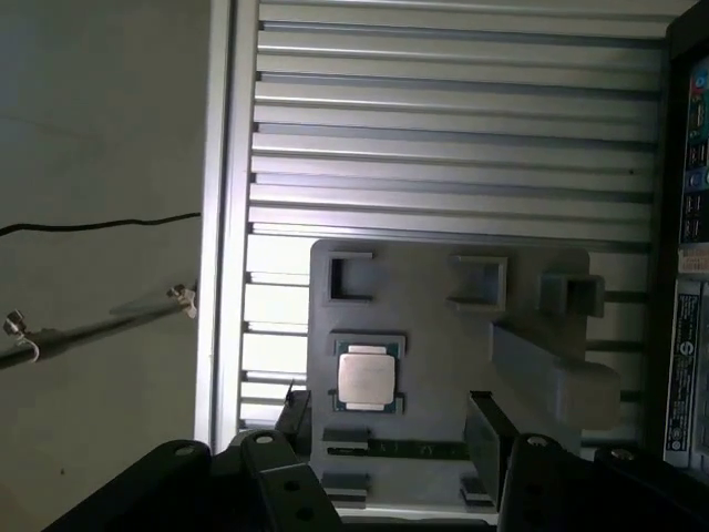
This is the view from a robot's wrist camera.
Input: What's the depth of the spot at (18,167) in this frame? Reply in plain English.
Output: Estimated at 1188 mm.
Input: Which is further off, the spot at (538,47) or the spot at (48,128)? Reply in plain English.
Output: The spot at (48,128) is more distant.
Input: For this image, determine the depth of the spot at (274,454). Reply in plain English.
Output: That's 104 mm.
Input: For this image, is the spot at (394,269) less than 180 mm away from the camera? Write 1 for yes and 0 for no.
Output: 0
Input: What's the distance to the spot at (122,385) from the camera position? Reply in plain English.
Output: Roughly 1193 mm from the viewpoint.
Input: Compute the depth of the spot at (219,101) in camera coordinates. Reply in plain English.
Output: Roughly 343 mm from the viewpoint.
